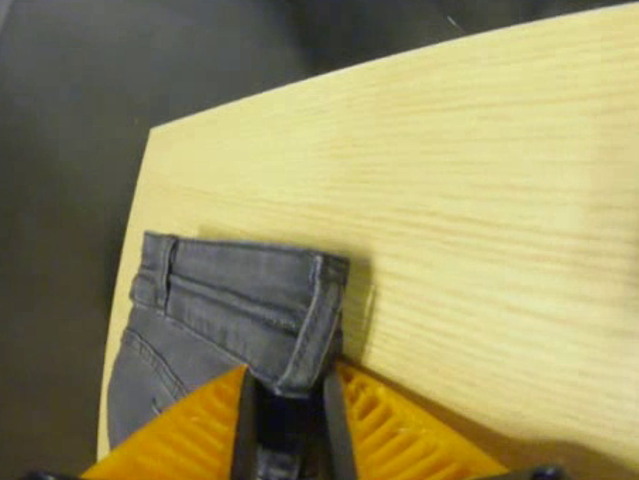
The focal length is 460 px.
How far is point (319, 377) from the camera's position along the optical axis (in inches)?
5.24

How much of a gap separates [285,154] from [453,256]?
0.109m

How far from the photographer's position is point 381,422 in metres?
0.108

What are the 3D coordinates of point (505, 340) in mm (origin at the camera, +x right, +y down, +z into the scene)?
(46, 29, 104)

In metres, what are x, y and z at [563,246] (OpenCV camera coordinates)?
(0.056, 0.003, 0.093)

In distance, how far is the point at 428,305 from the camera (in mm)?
125

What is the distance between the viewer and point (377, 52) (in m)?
0.552

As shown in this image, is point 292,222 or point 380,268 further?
point 292,222

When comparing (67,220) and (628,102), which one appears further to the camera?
(67,220)

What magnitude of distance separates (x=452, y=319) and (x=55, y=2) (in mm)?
475

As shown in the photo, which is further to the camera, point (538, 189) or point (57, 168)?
point (57, 168)

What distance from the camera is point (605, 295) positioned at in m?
0.084

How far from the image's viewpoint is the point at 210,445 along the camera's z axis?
0.098 m

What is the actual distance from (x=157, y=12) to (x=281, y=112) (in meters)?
0.305

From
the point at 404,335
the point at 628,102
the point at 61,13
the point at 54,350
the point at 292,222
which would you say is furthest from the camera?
the point at 54,350

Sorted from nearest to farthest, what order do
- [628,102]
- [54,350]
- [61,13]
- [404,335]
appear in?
1. [628,102]
2. [404,335]
3. [61,13]
4. [54,350]

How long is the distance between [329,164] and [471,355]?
9.8cm

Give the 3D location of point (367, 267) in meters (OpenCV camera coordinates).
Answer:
(0.016, 0.010, 0.146)

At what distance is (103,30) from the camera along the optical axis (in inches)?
14.82

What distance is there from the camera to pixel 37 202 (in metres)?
0.381

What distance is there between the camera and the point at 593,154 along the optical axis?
0.290 ft

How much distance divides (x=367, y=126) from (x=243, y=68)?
351 mm

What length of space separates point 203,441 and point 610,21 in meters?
0.155
